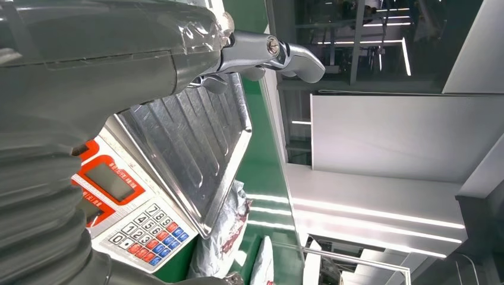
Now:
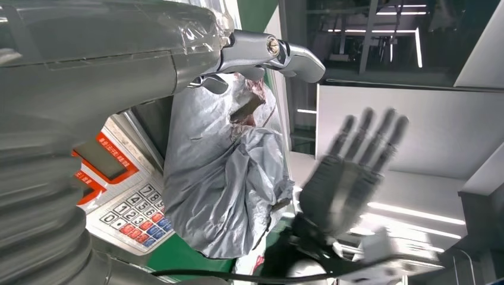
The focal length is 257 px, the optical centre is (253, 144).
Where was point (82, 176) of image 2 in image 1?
[93, 199]
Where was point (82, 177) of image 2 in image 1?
[93, 200]
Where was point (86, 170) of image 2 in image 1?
[97, 193]
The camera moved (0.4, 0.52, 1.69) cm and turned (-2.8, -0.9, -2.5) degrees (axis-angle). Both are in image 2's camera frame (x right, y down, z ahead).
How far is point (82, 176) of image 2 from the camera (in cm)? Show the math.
Match in image 1: (93, 199)
Lens distortion: small
Without the rotation = (93, 199) rotated by (2.8, 0.9, 2.5) degrees = (98, 179)
Shift in x = 98 - 82 = 16 px
Pixels from centre = 98 - 253 = -155 px
Depth = (focal length * move right - pixels from centre * move ahead) / shift = (257 * 0.4 - (-155) * 1.69) / 16 = (102.8 - (-261.95)) / 16 = 364.75 / 16 = 22.8 cm
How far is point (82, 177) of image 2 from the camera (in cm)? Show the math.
Match in image 1: (93, 200)
Lens distortion: small
Without the rotation = (93, 200) rotated by (2.8, 0.9, 2.5) degrees = (98, 180)
Shift in x = 98 - 82 = 16 px
Pixels from centre = 98 - 253 = -155 px
Depth = (focal length * move right - pixels from centre * move ahead) / shift = (257 * 0.4 - (-155) * 1.69) / 16 = (102.8 - (-261.95)) / 16 = 364.75 / 16 = 22.8 cm
